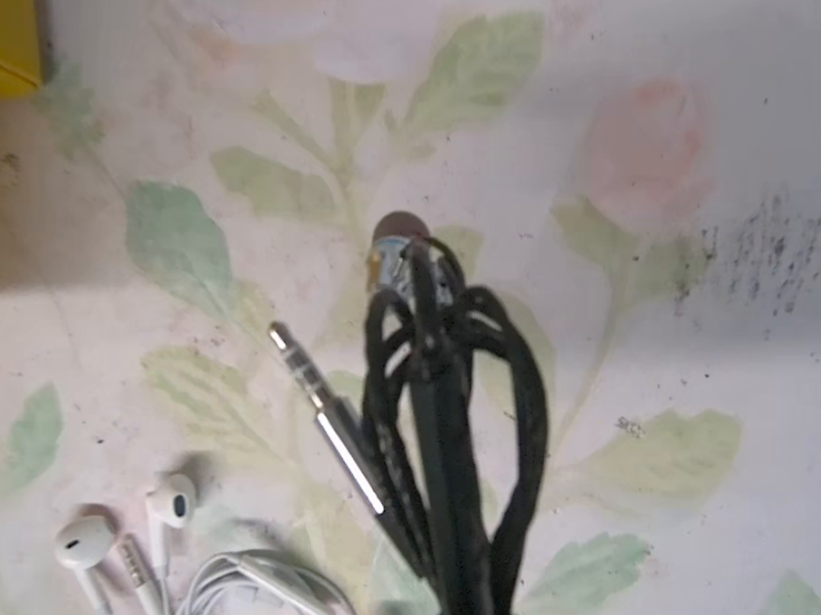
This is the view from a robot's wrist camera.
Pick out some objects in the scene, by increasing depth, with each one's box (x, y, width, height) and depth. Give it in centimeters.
- white plastic object: [145, 474, 51, 105]; 19.5 cm
- white plastic object: [54, 514, 63, 100]; 20.6 cm

